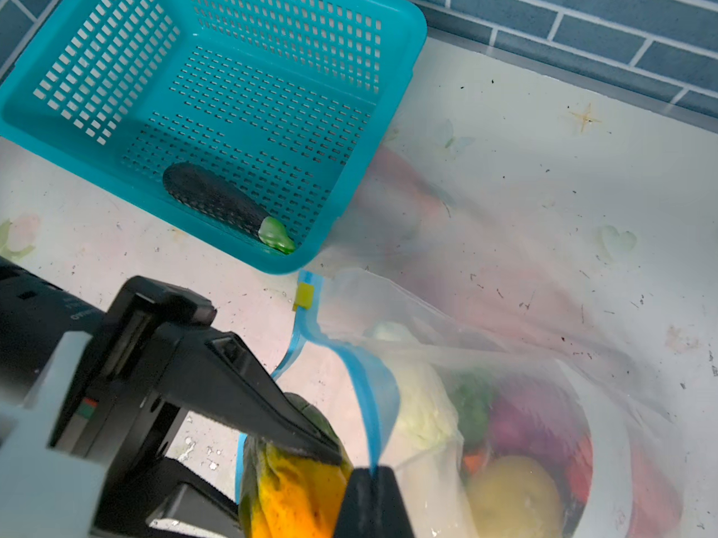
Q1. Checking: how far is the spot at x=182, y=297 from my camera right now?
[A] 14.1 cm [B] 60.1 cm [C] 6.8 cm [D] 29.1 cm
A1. [A] 14.1 cm

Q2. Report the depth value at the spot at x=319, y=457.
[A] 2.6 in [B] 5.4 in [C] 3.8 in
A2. [B] 5.4 in

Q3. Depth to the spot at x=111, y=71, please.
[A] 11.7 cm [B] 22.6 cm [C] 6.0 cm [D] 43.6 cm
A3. [D] 43.6 cm

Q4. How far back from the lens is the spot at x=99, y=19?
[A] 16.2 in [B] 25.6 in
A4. [A] 16.2 in

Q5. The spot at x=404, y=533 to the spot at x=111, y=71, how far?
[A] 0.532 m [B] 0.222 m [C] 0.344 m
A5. [A] 0.532 m

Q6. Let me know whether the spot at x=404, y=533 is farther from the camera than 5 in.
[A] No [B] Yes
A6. [A] No

